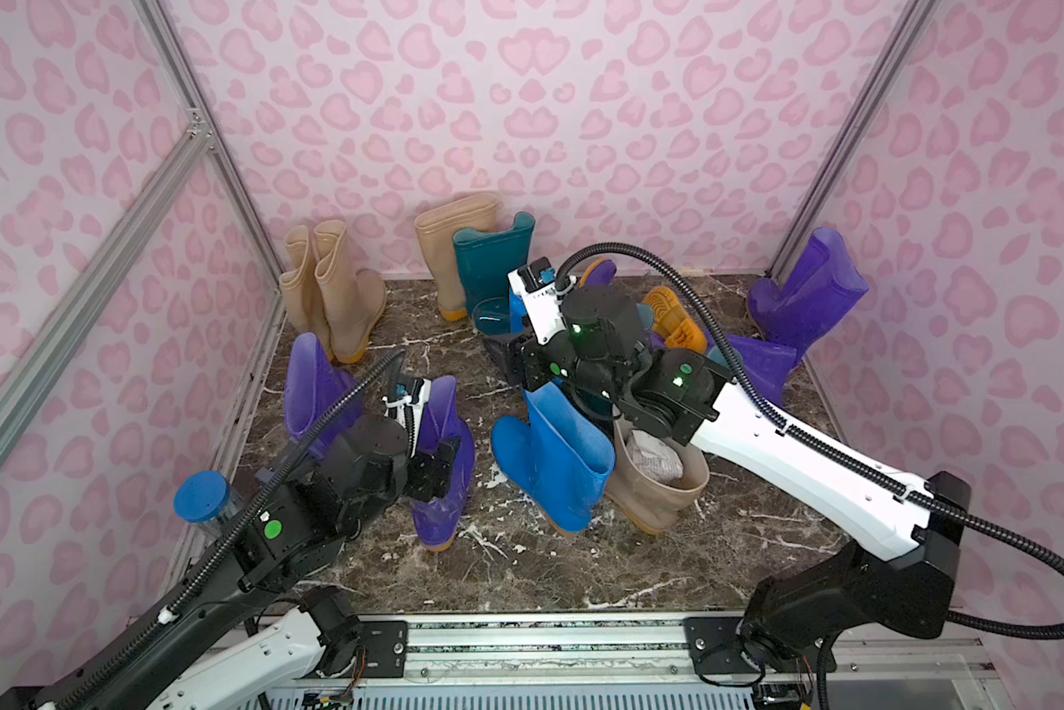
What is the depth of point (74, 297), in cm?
66.5
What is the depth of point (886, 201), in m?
0.929
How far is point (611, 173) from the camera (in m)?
1.068
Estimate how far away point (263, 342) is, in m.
1.182
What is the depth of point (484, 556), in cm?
83.7
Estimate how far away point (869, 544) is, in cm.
48.1
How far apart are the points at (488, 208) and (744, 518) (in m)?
0.704
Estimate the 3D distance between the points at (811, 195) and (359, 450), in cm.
105.6
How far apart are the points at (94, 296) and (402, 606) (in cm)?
61.3
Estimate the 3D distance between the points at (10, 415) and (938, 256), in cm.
128.2
